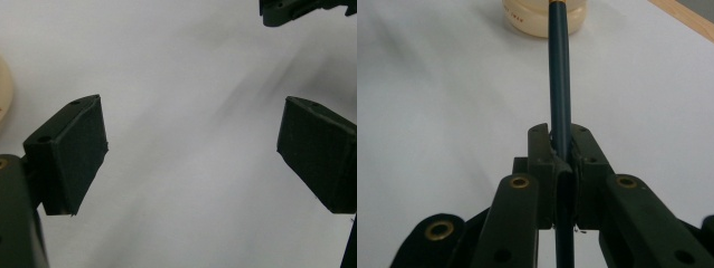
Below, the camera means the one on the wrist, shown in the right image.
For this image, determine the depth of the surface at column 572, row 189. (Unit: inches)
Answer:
It's 3.2 in away.
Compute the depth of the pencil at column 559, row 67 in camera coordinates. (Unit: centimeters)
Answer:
8.5 cm from the camera.
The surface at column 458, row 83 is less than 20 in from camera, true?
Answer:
yes
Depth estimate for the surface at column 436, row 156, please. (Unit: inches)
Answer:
7.3 in from the camera.
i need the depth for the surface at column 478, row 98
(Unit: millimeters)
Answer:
Close to 223 mm.
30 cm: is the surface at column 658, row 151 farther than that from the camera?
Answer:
no
